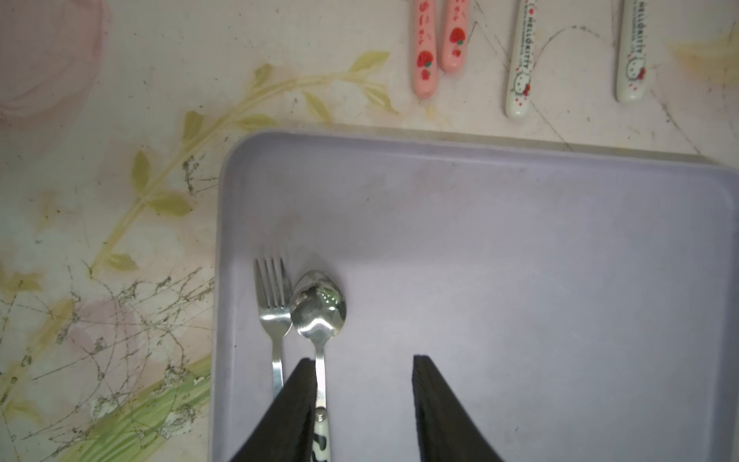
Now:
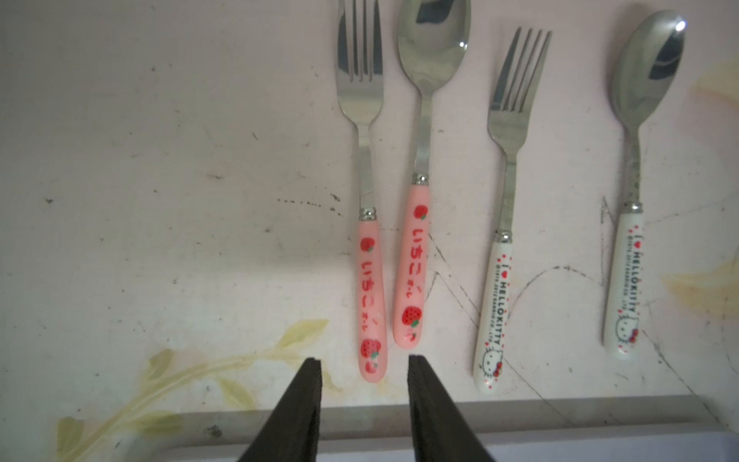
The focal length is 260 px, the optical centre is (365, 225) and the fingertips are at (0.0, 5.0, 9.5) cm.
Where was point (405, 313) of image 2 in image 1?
[452, 33]
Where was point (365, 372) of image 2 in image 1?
[420, 83]
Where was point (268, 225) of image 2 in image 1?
out of view
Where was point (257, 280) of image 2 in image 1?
[337, 14]
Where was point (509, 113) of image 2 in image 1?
out of view
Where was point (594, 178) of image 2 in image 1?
out of view
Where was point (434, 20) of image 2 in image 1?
out of view
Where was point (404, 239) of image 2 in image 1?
out of view
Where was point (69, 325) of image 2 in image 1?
[200, 38]
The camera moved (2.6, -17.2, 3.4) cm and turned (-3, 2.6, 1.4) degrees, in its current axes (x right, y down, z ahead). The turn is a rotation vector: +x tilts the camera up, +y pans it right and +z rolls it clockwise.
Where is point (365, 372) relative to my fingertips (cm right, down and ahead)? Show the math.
Same point in image 1: (420, 83)
Lens distortion: small
With the camera's turn undone = (420, 83) rotated by (3, -2.6, -1.4) degrees = (406, 65)
Shift in y = 65 - 372 = -307 px
Pixels from centre = 65 - 225 = -160 px
Depth = (focal length * move down - pixels from centre * move ahead) / shift = (260 * (-17.2) - (-160) * 3.4) / (-307) = (-4472 - (-544)) / (-307) = -3928 / (-307) = 12.8 cm
Right of the camera: about 0.0 cm
Down from the camera: about 6.8 cm
From the fingertips = (right, down, depth) - fingertips = (0.0, 6.8, 12.8) - (0.0, 5.0, 9.5) = (0.0, 1.8, 3.3) cm
Between the fingers? no
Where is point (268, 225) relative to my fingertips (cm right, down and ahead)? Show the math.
Same point in image 1: out of view, so can't triangulate
Depth by eye: about 13.5 cm
Right of the camera = (x - centre x) * depth / focal length = (268 - 365) * 13.5 / 260 = -5.0 cm
Down from the camera = (y - centre y) * depth / focal length = (225 - 225) * 13.5 / 260 = 0.0 cm
From the fingertips = (right, down, depth) - fingertips = (-5.0, 0.0, 13.5) - (0.0, 5.0, 9.5) = (-5.0, -5.0, 4.0) cm
Between the fingers? no
